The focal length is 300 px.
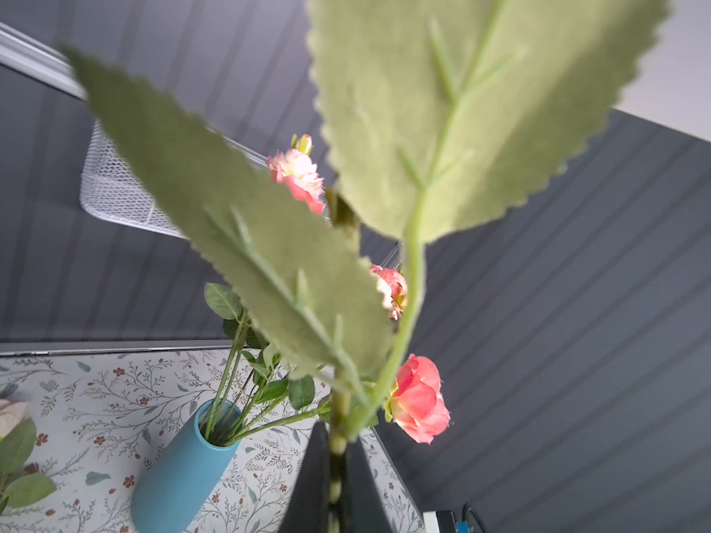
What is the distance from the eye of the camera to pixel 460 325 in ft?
2.710

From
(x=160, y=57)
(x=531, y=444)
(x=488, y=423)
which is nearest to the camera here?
(x=160, y=57)

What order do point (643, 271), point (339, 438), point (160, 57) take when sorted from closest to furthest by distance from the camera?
point (339, 438)
point (160, 57)
point (643, 271)

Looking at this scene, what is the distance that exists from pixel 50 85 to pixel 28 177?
0.125m

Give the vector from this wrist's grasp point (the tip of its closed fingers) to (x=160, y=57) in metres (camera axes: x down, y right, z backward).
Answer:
(-0.309, -0.251, -0.281)

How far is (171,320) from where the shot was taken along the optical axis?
0.659 metres

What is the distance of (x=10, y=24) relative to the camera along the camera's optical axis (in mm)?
290

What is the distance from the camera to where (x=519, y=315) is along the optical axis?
74.3cm

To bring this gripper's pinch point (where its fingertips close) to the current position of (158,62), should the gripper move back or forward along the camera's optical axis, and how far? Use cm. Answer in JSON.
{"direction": "forward", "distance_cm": 28.3}

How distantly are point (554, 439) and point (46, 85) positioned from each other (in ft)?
3.352

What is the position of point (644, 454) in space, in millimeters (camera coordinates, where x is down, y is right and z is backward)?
(321, 523, -589)

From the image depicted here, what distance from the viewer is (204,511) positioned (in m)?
0.486

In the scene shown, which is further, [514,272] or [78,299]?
[514,272]

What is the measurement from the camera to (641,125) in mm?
654

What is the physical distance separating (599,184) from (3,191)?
1046 millimetres

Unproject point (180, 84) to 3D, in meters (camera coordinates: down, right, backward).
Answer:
(-0.241, -0.248, -0.403)

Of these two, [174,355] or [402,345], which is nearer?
[402,345]

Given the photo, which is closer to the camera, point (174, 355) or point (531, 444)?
point (174, 355)

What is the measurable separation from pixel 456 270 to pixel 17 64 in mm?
879

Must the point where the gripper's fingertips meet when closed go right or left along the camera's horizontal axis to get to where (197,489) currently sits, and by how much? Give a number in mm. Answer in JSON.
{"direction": "left", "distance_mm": 208}

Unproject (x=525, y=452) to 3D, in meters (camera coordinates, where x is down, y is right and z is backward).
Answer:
(0.388, 0.374, -0.698)

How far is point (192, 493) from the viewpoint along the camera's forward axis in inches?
15.33

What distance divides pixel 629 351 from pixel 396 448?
0.600m

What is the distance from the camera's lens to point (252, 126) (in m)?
0.492

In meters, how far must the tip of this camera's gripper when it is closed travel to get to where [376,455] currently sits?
0.842

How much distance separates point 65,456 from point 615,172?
1113 mm

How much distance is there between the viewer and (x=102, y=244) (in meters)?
0.478
